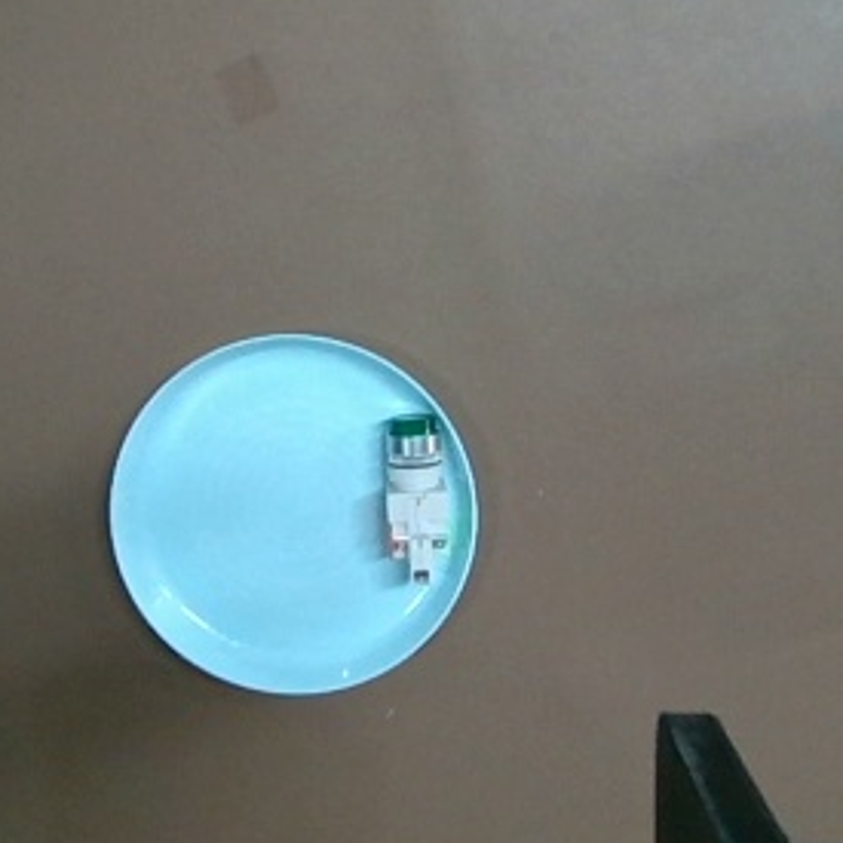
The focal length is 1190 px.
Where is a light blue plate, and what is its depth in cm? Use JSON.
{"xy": [259, 568], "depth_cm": 60.9}
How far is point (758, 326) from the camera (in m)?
0.597
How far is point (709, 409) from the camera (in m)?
0.601
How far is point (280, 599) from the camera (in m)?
0.610
